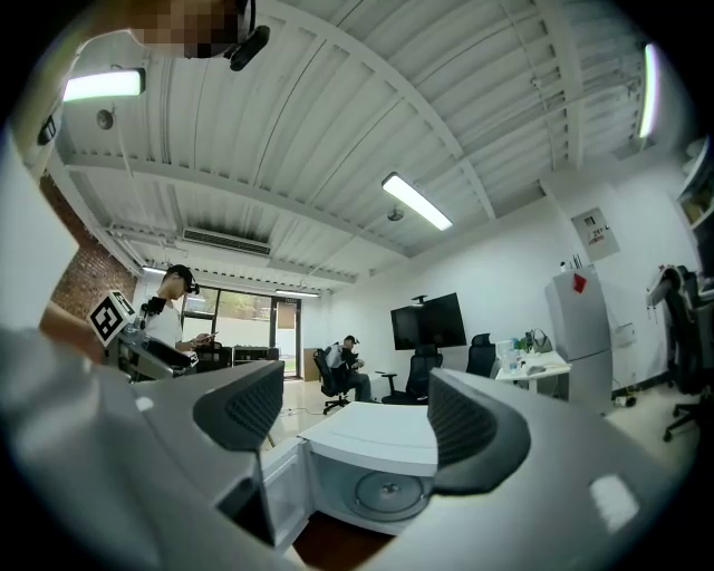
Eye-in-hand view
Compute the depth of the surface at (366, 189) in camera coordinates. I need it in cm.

226.6 centimeters

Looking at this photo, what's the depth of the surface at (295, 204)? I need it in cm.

235.9 centimeters

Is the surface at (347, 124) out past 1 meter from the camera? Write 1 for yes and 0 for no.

1

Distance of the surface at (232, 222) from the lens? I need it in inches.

101.5 inches

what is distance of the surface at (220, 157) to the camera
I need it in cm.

151.6 centimeters

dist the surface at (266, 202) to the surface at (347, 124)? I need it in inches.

57.5 inches

